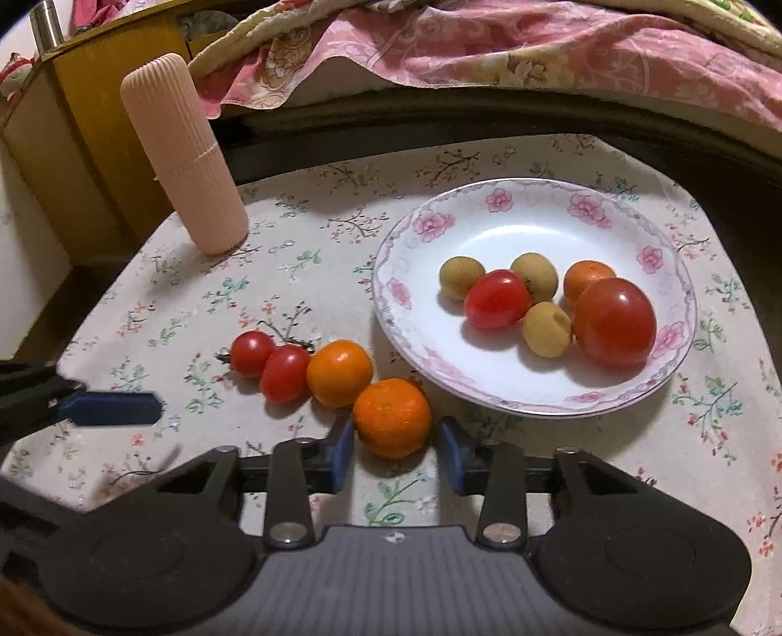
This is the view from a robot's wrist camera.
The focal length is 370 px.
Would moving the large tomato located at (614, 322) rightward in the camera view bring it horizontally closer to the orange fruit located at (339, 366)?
no

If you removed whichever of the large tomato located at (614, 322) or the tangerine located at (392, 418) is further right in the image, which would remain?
the tangerine

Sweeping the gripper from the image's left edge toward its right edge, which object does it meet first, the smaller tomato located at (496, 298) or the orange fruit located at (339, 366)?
the orange fruit

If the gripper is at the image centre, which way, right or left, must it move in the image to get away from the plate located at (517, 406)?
left

